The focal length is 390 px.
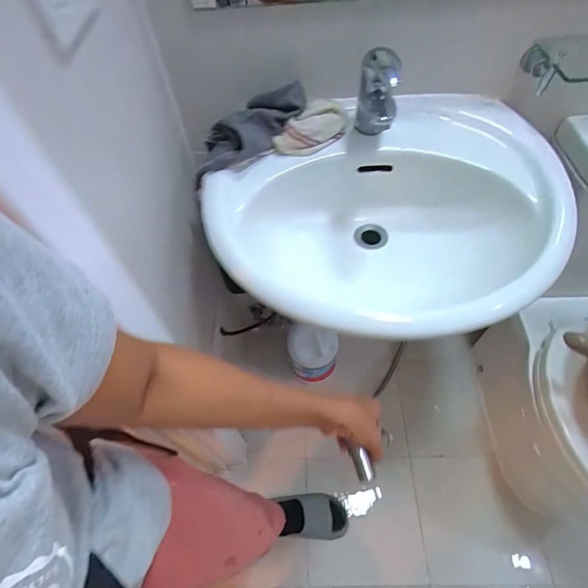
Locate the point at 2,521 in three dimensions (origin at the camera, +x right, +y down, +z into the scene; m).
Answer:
(-0.109, 0.085, 0.146)

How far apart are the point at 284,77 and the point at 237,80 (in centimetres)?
9.8

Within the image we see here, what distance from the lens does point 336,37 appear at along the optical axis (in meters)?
0.639

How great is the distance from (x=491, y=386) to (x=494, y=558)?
1.471ft

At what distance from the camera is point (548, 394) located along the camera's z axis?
2.591ft

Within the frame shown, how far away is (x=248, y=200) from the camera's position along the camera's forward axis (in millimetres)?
645

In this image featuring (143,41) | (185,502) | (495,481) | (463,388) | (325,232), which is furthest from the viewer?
(463,388)

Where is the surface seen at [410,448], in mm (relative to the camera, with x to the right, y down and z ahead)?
(348, 460, 1158)

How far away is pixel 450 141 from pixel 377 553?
3.291 ft

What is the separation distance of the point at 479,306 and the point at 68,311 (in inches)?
17.47

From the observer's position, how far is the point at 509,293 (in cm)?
48.9

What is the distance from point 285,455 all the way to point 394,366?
17.20 inches

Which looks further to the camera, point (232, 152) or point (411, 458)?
point (411, 458)

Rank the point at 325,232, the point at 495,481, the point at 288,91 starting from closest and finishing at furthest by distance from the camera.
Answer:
the point at 288,91, the point at 325,232, the point at 495,481

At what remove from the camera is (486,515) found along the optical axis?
103.4 centimetres

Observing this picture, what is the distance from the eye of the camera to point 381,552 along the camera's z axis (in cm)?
101.9

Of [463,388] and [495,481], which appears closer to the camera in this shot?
[495,481]

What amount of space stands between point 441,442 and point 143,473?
0.990 m

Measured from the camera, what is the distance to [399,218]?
71.7cm

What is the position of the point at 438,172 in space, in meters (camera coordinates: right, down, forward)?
(0.243, -0.205, 0.655)

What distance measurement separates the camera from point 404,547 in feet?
3.344

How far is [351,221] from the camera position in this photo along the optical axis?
0.725m

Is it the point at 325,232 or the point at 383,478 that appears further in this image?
the point at 383,478
